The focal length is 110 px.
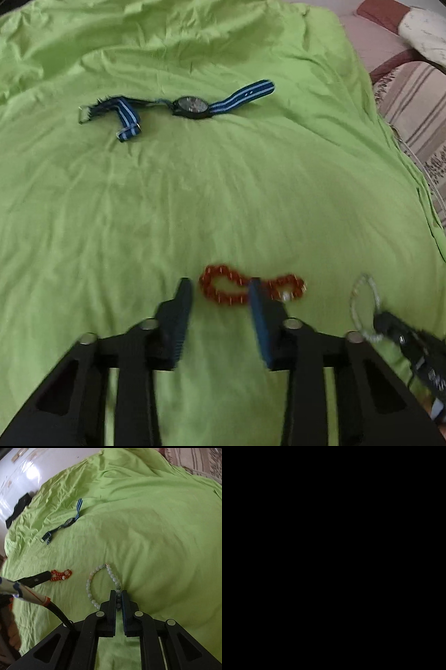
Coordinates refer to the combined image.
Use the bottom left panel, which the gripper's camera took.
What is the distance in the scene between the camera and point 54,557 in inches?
9.57

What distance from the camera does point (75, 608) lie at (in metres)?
0.135

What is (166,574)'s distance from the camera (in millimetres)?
105

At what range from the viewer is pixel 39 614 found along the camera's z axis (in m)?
0.160

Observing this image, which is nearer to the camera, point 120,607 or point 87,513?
point 120,607

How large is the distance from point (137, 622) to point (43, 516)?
0.515m

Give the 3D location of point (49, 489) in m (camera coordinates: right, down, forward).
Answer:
(-0.286, -0.322, 0.337)

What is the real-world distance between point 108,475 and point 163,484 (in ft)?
0.541

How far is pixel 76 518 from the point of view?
1.037 feet

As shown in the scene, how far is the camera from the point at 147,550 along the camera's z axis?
13.2cm

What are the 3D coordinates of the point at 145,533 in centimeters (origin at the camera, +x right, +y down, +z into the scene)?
(5.3, -4.0, 15.2)

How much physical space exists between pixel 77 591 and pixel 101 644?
0.086 m

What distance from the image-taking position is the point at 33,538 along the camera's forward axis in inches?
16.05

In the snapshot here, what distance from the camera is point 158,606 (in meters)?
0.092

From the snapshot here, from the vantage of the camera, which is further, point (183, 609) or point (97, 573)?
point (97, 573)

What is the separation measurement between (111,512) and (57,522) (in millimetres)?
256

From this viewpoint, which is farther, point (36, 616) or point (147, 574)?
point (36, 616)
